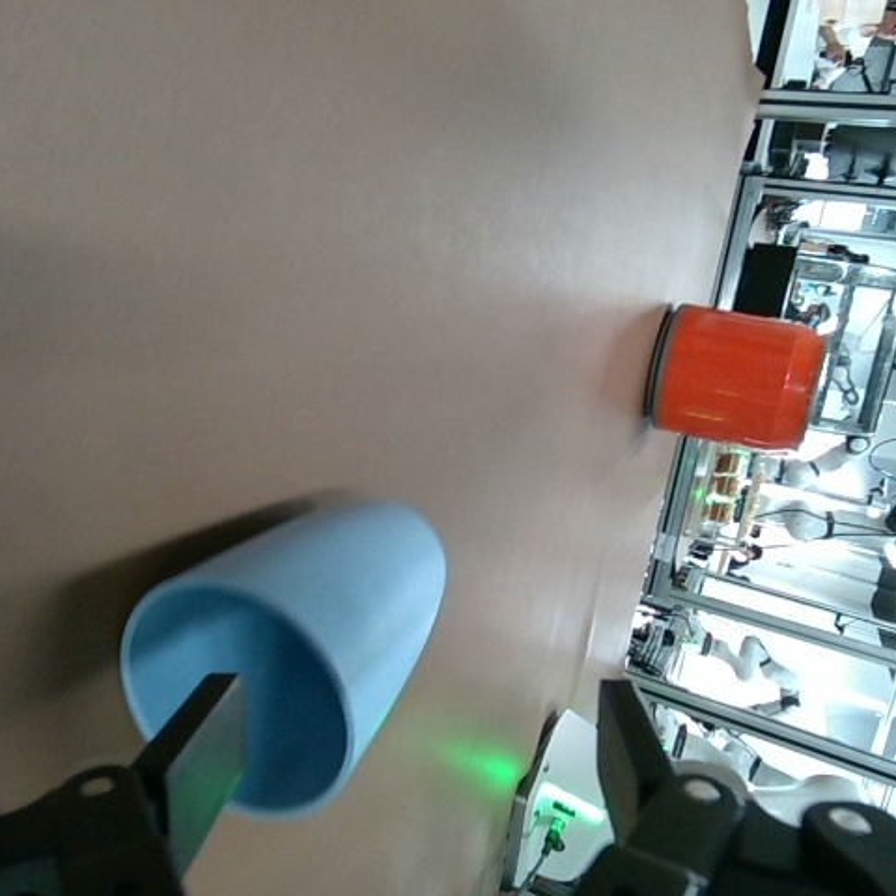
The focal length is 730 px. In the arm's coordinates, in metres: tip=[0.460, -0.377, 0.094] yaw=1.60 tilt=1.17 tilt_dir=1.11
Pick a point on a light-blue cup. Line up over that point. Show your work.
Light-blue cup: at (322, 605)
Going straight down, the gripper lands at: (94, 598)
Offset right in the picture ≈ 0.029 m
Offset up in the picture ≈ -0.005 m
Picture right, in the arm's axes = (cos(yaw), sin(yaw)) = (cos(1.60), sin(1.60)) = (-0.029, 1.000)
Picture up, in the arm's axes = (-sin(yaw), cos(yaw)) = (-1.000, -0.029)
Move = offset right * picture right + offset up * picture up = 0.029 * (-0.029, 1.000) + (-0.005) * (-1.000, -0.029) = (0.004, 0.029) m
Target = tip + move = (0.460, -0.377) + (0.004, 0.029) = (0.464, -0.348) m
Length of the move = sqrt(0.004^2 + 0.029^2) = 0.029 m
Lined up already (within 0.02 m)? 0.029 >= 0.02, so no
